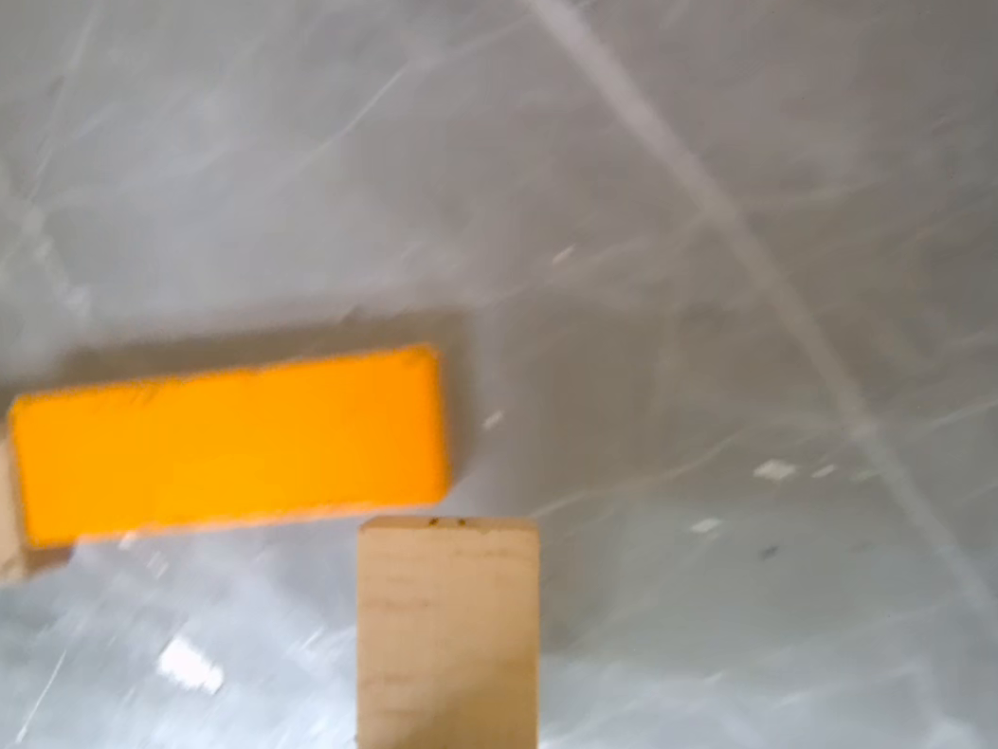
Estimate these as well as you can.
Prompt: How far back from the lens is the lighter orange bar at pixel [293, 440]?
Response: About 128 millimeters

